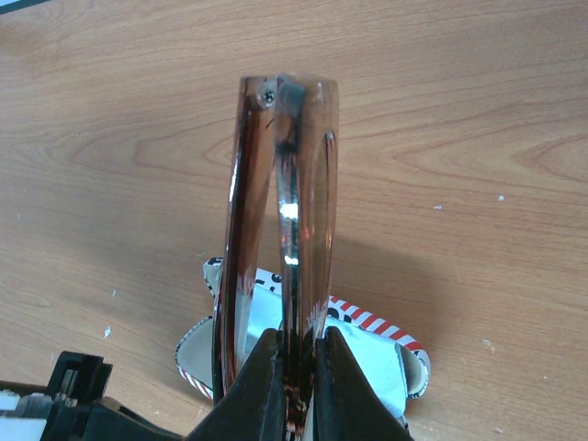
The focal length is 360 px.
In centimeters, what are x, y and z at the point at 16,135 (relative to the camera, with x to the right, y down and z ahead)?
(-36.6, -11.0, 47.0)

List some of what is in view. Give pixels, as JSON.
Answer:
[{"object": "sunglasses", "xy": [283, 211]}]

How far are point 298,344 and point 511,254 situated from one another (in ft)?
0.58

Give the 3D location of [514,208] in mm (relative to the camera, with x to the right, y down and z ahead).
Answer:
(129, -6, 207)

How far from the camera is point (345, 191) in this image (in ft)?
0.84

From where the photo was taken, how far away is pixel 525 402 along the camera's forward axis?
19.5cm

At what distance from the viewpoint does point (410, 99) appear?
0.792 ft

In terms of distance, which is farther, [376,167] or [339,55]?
[339,55]

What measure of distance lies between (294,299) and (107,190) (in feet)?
1.17

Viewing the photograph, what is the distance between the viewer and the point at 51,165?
16.76 inches

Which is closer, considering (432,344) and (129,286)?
(432,344)

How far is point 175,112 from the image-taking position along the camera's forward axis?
1.117ft

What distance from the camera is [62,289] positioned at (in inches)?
15.36

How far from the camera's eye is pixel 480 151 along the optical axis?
0.22m

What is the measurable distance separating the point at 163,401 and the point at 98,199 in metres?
0.21

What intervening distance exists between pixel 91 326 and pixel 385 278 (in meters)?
0.30

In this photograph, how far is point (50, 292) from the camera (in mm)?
399

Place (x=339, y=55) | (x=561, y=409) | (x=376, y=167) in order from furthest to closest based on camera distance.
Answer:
(x=339, y=55) → (x=376, y=167) → (x=561, y=409)
